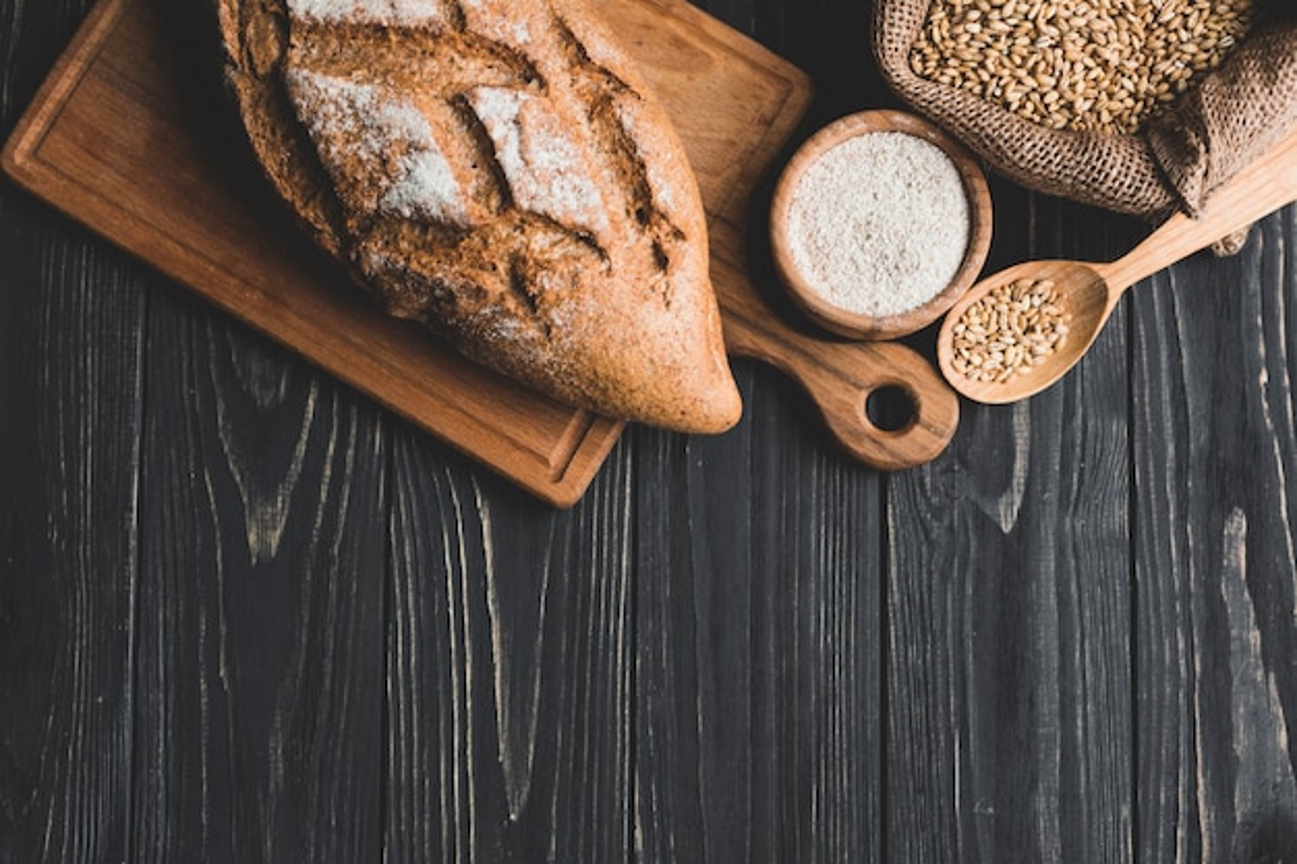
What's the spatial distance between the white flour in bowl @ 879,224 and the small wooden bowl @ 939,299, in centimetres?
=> 3.5 cm.
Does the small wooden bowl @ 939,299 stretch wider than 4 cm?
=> Yes.
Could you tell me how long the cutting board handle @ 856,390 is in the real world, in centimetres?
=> 9.6 cm.
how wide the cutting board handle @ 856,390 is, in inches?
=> 1.6 in.
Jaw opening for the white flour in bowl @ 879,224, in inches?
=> 2.7 in.
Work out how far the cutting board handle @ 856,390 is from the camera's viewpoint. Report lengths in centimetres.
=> 79.6 cm.
